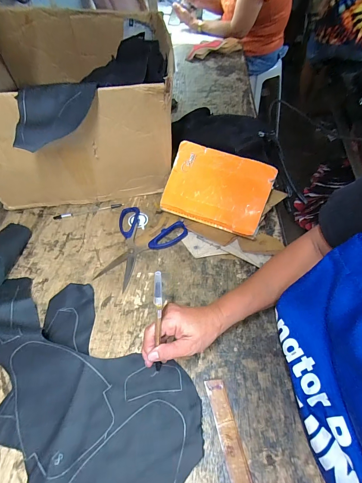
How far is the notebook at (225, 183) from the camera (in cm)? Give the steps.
Edge pixels: (170, 172), (266, 203)
Real span parallel to the image plane ~ 19.4 cm
Span in the image = sqrt((266 - 170)**2 + (203 - 172)**2) = 101 px
Focal length ~ 270 px
Distance = focal length * real span / span in the image = 270 * 19.4 / 101 = 51.9 cm
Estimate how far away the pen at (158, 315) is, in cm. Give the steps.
Edge pixels: (158, 270), (158, 371)
Real span parallel to the image plane ~ 12.5 cm
Span in the image = 371 - 270 = 101 px
Distance = focal length * real span / span in the image = 270 * 12.5 / 101 = 33.4 cm
